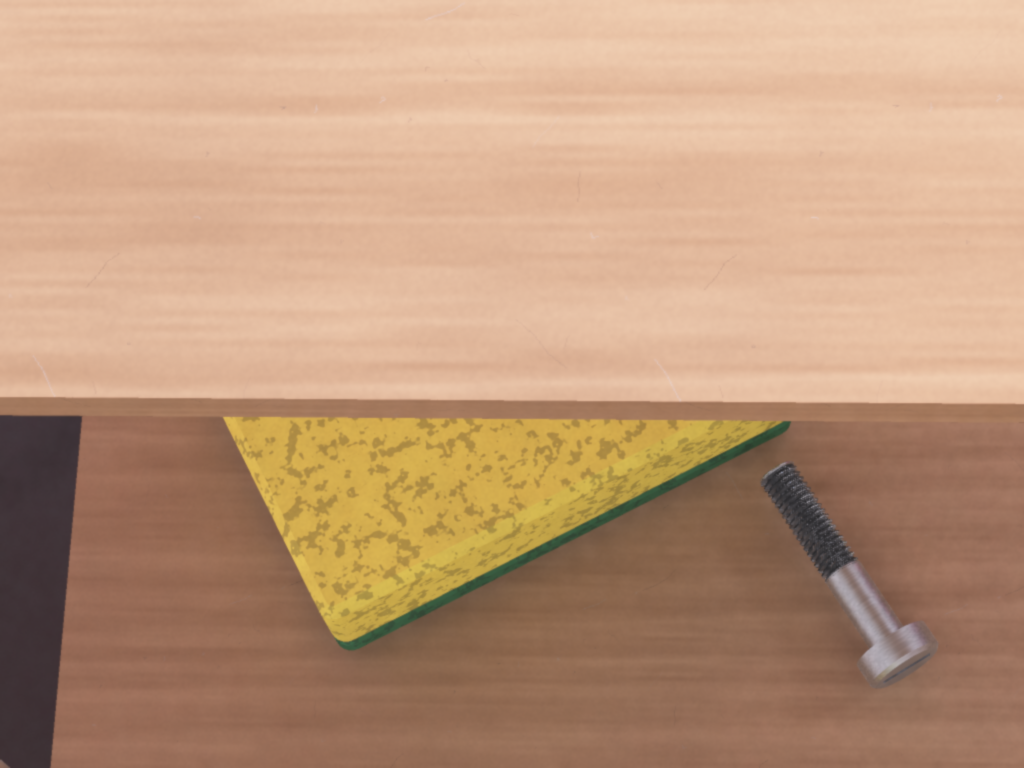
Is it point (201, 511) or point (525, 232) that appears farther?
point (201, 511)

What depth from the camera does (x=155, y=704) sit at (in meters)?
0.60

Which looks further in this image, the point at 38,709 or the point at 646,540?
the point at 38,709

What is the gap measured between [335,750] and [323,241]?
10.27 inches

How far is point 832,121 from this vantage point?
344 millimetres

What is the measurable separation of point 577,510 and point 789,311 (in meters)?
0.25

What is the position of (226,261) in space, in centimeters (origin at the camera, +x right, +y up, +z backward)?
(-3.2, 1.4, -34.5)

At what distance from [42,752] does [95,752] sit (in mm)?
282

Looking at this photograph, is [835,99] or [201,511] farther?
[201,511]

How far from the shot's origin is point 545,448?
1.899ft

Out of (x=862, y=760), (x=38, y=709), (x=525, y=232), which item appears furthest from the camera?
(x=38, y=709)

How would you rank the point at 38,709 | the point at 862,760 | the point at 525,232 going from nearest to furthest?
the point at 525,232
the point at 862,760
the point at 38,709

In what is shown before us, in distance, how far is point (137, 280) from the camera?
345 millimetres

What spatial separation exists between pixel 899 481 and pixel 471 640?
0.292 ft

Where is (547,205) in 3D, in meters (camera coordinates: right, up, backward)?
(0.004, 0.020, -0.344)

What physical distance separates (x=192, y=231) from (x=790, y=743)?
0.27 m

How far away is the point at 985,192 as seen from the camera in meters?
0.34

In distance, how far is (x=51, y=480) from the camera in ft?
2.94

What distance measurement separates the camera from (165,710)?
1.956ft

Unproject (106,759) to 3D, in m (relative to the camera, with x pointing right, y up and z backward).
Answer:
(-0.079, -0.073, -0.594)

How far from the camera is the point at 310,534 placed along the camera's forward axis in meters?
0.58

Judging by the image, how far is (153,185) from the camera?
34.9 cm

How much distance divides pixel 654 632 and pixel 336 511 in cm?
6.7
